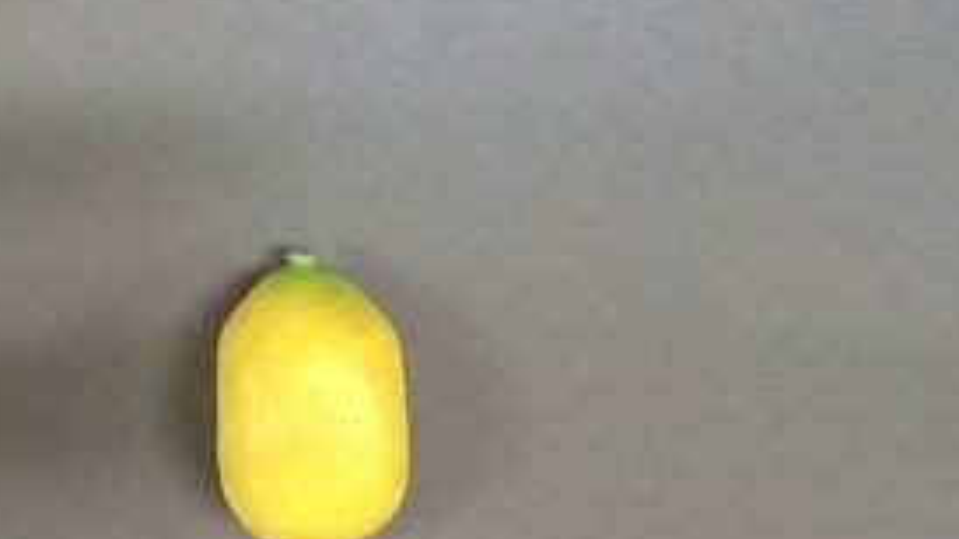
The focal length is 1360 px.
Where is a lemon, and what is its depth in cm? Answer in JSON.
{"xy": [316, 407], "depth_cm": 38.1}
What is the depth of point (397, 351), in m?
0.40
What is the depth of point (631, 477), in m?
0.45
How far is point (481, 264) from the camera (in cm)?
43.9
